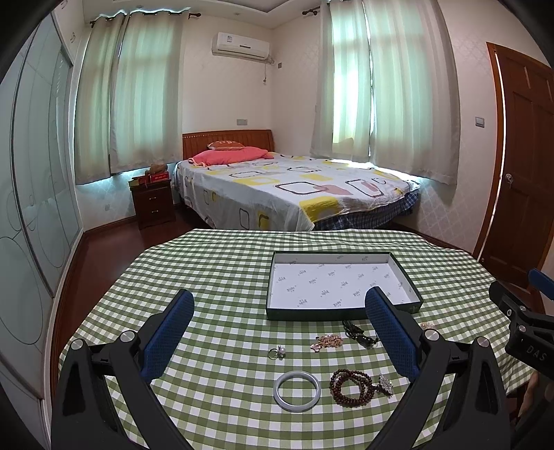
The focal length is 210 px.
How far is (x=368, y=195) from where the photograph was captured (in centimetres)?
116.0

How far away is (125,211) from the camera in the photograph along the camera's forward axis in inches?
80.54

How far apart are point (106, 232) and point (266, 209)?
7.071 feet

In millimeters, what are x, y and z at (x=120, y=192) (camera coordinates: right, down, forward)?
(-1858, -460, 1935)

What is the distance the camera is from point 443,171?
1.320m

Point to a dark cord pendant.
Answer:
(360, 334)

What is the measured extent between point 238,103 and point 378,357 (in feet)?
10.238

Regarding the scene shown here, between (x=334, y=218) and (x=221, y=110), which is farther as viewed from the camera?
(x=221, y=110)

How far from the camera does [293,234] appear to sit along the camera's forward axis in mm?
737

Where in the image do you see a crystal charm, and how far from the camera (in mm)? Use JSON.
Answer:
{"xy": [385, 384], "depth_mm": 233}

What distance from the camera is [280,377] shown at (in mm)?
266

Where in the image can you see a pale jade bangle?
(297, 390)

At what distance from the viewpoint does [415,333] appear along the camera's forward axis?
0.068m

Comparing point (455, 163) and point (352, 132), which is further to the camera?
point (352, 132)

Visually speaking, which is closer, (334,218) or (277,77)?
(334,218)

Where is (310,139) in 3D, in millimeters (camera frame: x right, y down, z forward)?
(388, -1159, 2483)

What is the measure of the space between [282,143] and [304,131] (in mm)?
474

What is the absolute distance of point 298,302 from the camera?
430mm

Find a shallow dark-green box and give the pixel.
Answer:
[274,277]

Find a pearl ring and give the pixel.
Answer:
(277, 352)

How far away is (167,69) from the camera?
1.679 metres

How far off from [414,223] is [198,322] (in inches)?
78.51
